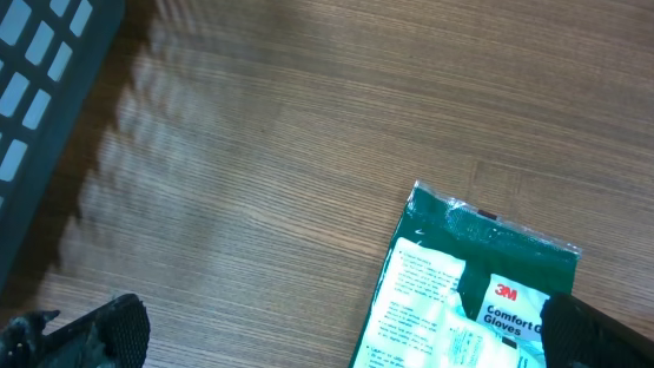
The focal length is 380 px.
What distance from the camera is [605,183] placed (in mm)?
295

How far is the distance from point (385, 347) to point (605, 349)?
20.4 centimetres

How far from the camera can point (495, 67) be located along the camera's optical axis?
12.59 inches

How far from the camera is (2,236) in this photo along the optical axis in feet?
0.876

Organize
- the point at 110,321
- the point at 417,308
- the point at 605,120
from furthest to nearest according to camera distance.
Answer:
the point at 605,120
the point at 417,308
the point at 110,321

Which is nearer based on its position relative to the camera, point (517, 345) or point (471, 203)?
point (517, 345)

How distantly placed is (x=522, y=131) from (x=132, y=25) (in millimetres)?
342

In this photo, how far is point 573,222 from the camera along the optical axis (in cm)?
28.8

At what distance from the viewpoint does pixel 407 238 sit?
27.9 centimetres

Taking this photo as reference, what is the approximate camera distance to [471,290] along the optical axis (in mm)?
265

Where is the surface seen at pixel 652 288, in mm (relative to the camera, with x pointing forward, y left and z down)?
(275, -248, 80)

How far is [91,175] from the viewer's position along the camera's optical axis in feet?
0.997

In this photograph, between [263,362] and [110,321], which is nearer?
[110,321]

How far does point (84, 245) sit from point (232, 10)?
0.225 m

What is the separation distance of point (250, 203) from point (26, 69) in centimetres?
16.1

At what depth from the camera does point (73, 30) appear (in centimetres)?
27.2

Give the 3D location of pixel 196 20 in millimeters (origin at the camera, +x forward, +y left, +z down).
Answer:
(334, 113, -141)

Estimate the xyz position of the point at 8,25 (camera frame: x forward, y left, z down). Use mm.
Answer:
(220, 176, -88)

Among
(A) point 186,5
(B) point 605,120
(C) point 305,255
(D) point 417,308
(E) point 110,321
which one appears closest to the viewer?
(E) point 110,321

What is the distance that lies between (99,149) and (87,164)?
0.014 metres

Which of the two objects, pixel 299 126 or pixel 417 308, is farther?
pixel 299 126

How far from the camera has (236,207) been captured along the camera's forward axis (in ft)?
0.971

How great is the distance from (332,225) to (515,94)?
0.622 ft
